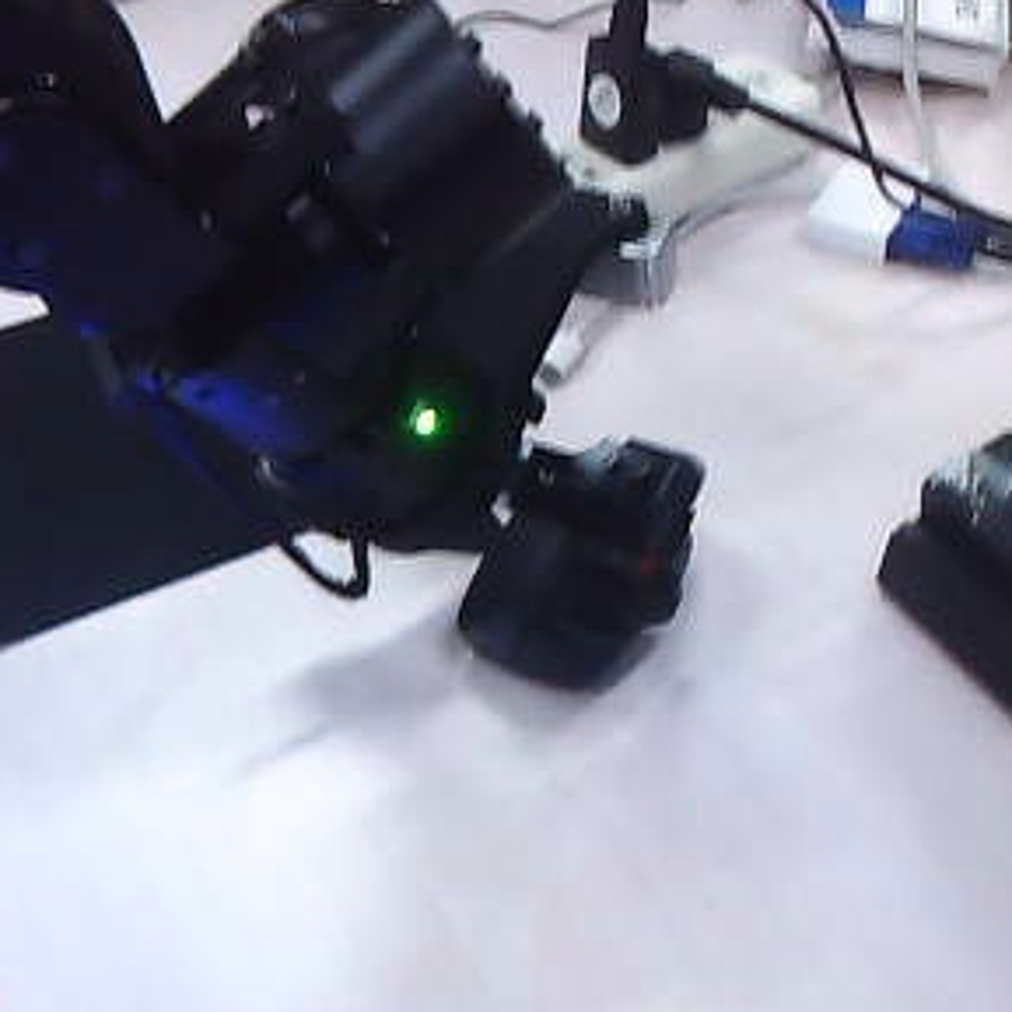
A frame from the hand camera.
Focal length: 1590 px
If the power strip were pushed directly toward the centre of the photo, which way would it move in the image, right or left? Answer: left
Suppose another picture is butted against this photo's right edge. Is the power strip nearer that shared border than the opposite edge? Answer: yes
